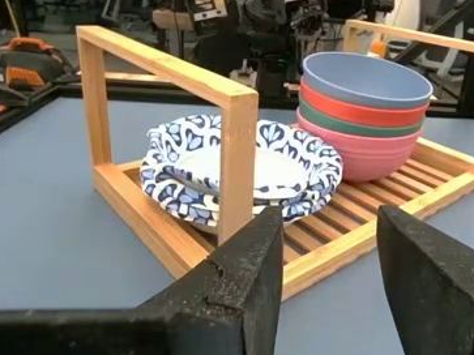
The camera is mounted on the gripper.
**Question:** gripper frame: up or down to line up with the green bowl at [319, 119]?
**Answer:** down

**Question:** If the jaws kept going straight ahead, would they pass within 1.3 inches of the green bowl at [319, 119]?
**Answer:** no

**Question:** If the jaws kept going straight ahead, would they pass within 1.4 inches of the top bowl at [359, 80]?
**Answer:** no

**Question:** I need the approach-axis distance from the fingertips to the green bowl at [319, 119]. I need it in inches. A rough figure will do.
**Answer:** 14 inches

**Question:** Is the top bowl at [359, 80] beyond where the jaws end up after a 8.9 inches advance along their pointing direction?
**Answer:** yes

